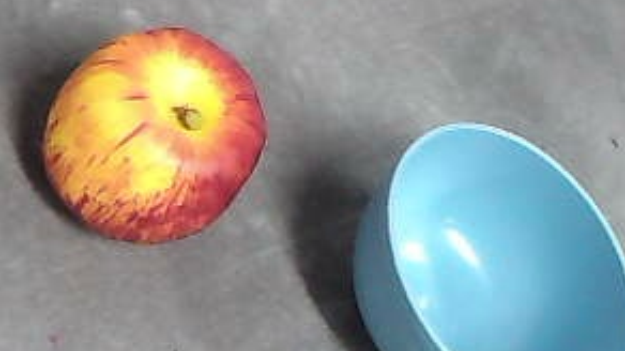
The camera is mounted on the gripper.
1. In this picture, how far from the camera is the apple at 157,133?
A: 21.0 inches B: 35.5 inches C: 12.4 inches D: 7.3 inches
C
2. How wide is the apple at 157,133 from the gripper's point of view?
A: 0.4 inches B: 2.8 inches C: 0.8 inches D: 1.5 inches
B
